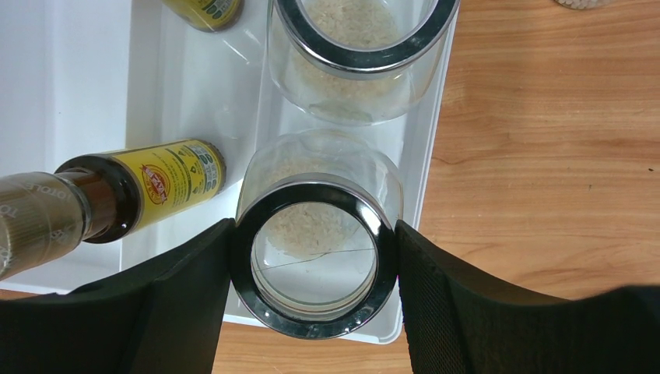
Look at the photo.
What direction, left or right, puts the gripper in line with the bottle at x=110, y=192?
left
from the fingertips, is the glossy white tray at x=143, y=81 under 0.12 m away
no
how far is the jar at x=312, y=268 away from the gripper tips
around 1.7 cm
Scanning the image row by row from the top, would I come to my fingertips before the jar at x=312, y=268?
yes
